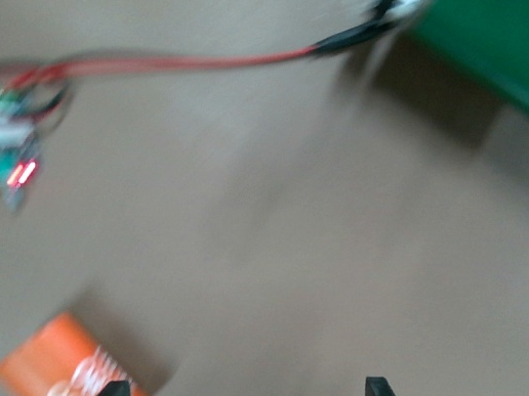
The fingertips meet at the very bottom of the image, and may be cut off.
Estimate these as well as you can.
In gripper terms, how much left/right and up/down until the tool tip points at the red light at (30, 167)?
5.5 in to the left, 3.9 in up
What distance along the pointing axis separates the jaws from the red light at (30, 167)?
3.3 in
